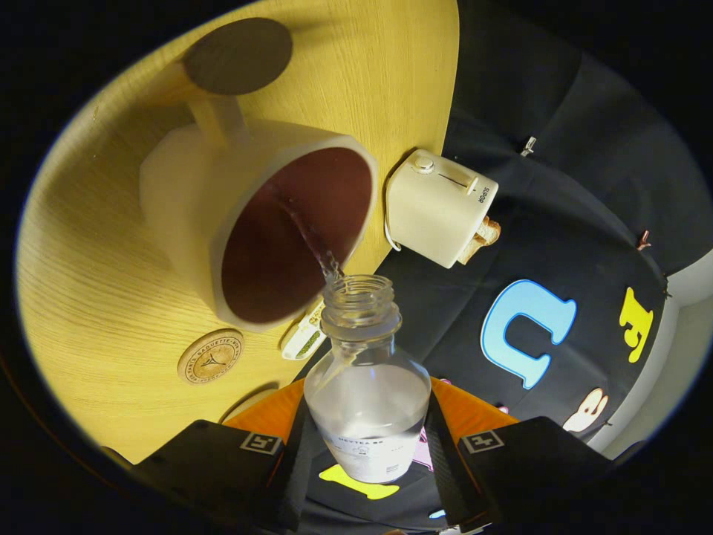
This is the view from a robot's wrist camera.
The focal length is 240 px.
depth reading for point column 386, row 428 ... 0.083 m
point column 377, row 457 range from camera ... 0.090 m
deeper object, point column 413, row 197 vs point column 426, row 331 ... point column 426, row 331
